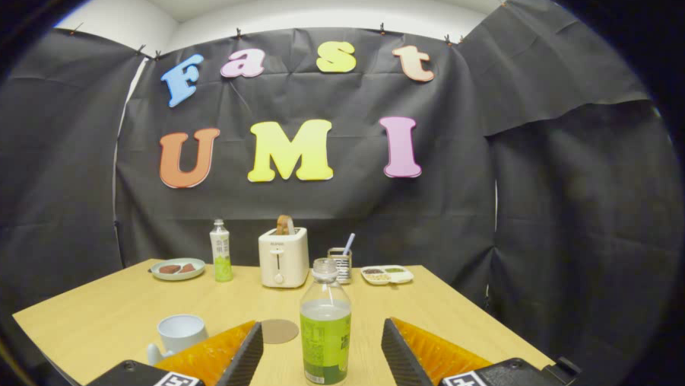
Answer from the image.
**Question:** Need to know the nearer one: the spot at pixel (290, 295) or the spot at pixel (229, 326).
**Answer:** The spot at pixel (229, 326)

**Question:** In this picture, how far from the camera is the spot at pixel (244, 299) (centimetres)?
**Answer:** About 52.9 cm

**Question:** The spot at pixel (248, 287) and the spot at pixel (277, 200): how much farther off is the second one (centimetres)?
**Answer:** About 32.4 cm

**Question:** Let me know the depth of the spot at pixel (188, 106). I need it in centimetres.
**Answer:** About 95.2 cm

